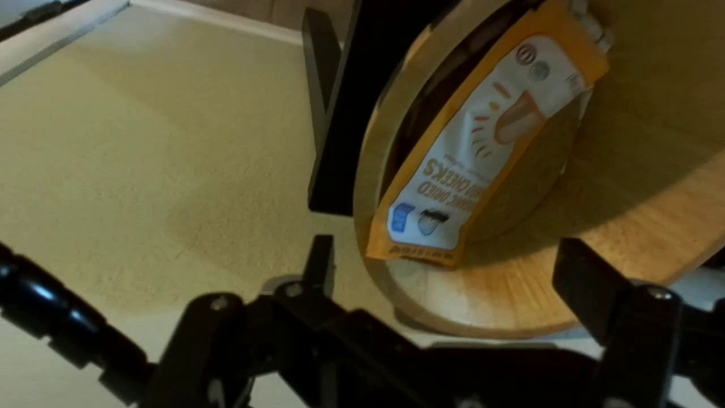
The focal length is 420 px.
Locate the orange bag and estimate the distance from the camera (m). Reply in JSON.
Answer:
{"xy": [476, 148], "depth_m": 0.280}

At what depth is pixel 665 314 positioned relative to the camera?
105mm

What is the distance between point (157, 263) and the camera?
0.321 m

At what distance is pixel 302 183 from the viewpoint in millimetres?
465

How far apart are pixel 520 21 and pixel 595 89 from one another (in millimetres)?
178

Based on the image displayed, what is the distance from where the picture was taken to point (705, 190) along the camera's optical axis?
12.81 inches

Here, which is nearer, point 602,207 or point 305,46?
point 602,207

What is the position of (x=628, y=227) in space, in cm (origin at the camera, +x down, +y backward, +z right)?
(1.9, -36.4, 23.1)

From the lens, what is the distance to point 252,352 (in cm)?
11.2

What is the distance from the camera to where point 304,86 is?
72.6 centimetres

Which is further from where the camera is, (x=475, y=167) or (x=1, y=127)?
(x=1, y=127)

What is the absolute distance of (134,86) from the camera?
55.5 centimetres

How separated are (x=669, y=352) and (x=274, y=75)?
73.3cm

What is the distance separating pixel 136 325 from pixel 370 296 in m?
0.175

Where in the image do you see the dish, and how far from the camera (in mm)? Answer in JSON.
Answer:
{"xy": [538, 301], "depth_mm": 364}

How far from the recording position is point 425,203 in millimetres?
282

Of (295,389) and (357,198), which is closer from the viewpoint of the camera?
(295,389)

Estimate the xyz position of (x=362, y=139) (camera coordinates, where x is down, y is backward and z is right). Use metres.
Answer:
(-0.062, -0.385, -0.002)

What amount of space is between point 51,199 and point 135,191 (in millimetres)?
62
